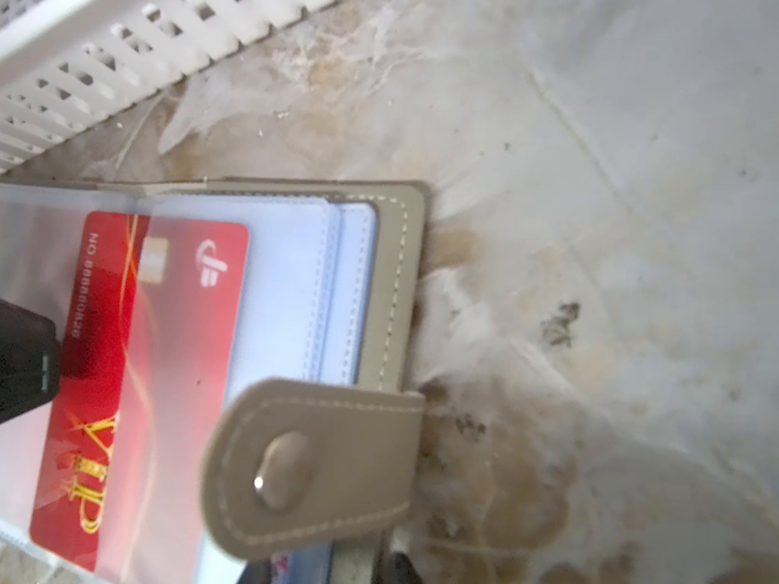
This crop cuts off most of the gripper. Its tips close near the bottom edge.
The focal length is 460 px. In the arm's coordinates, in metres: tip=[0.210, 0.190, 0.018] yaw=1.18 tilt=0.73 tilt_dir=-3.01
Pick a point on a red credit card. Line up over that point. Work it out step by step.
Red credit card: pixel (148, 400)
Going straight down, the gripper lands at: (331, 582)
Error right in the picture: about -0.049 m
Error up in the picture: about 0.034 m
Picture right, in the arm's axes = (cos(yaw), sin(yaw)) = (cos(1.18), sin(1.18)) = (0.381, 0.925)
Picture up, in the arm's axes = (-sin(yaw), cos(yaw)) = (-0.925, 0.381)
Move = error right * picture right + error up * picture up = -0.049 * (0.381, 0.925) + 0.034 * (-0.925, 0.381) = (-0.050, -0.032) m
Target = tip + move = (0.210, 0.190) + (-0.050, -0.032) = (0.160, 0.158) m
Length of the move = sqrt((-0.050)^2 + (-0.032)^2) = 0.059 m
Lined up before moving (within 0.02 m)? 0.059 >= 0.02, so no
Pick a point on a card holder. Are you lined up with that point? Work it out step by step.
Card holder: pixel (392, 280)
Going straight down, the gripper lands at: (331, 582)
Error right in the picture: about 0.014 m
Error up in the picture: about 0.059 m
Picture right, in the arm's axes = (cos(yaw), sin(yaw)) = (cos(1.18), sin(1.18)) = (0.381, 0.925)
Picture up, in the arm's axes = (-sin(yaw), cos(yaw)) = (-0.925, 0.381)
Move = error right * picture right + error up * picture up = 0.014 * (0.381, 0.925) + 0.059 * (-0.925, 0.381) = (-0.049, 0.035) m
Target = tip + move = (0.210, 0.190) + (-0.049, 0.035) = (0.161, 0.225) m
Length of the move = sqrt((-0.049)^2 + 0.035^2) = 0.060 m
Lined up (within 0.02 m)? 0.060 >= 0.02, so no
